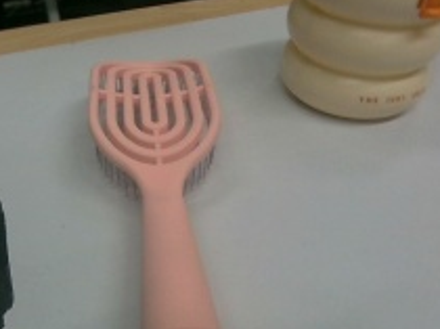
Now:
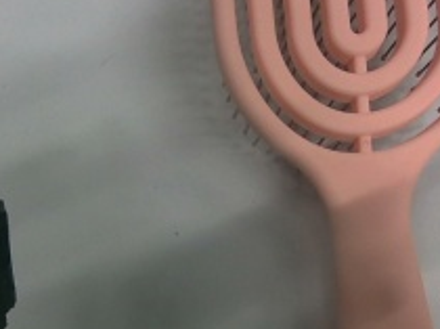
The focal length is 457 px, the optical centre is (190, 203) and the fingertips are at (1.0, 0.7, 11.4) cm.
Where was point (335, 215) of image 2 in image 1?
[143, 191]
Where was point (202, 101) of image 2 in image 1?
[90, 176]
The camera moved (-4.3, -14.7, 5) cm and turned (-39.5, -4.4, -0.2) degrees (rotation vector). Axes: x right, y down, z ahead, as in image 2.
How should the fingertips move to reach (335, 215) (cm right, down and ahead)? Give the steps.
In image 1: (143, 191)
Lens distortion: small
With the camera's turn undone = (143, 191) rotated by (39.5, 4.4, 0.2) degrees = (171, -193)
Disparity in y = -193 - 215 = -408 px
Pixels from centre = -193 - 203 = -396 px
Depth = (focal length · move down - pixels from centre · move ahead) / disparity = (457 · (-14.7) - (-396) · 5) / (-408) = (-6717.9 - (-1980)) / (-408) = -4737.9 / (-408) = 11.6 cm
Right of the camera = (x - centre x) · depth / focal length = (335 - 190) · 11.6 / 457 = 3.7 cm
Down from the camera = (y - centre y) · depth / focal length = (215 - 203) · 11.6 / 457 = 0.3 cm
From the fingertips = (right, down, depth) - fingertips = (3.7, 0.3, 11.6) - (1.0, 0.7, 11.4) = (2.7, -0.4, 0.2) cm
Between the fingers? maybe
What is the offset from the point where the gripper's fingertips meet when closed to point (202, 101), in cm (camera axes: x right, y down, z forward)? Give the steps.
In image 1: (90, 176)
Lens distortion: small
With the camera's turn undone = (90, 176) rotated by (39.5, 4.4, 0.2) degrees = (100, -218)
Disparity in y = -218 - 101 = -319 px
Pixels from centre = -218 - 203 = -421 px
Depth = (focal length · move down - pixels from centre · move ahead) / disparity = (457 · (-14.7) - (-421) · 5) / (-319) = (-6717.9 - (-2105)) / (-319) = -4612.9 / (-319) = 14.5 cm
Right of the camera = (x - centre x) · depth / focal length = (202 - 190) · 14.5 / 457 = 0.4 cm
Down from the camera = (y - centre y) · depth / focal length = (101 - 203) · 14.5 / 457 = -3.2 cm
From the fingertips = (right, down, depth) - fingertips = (0.4, -3.2, 14.5) - (1.0, 0.7, 11.4) = (-0.6, -3.9, 3.1) cm
Between the fingers? no
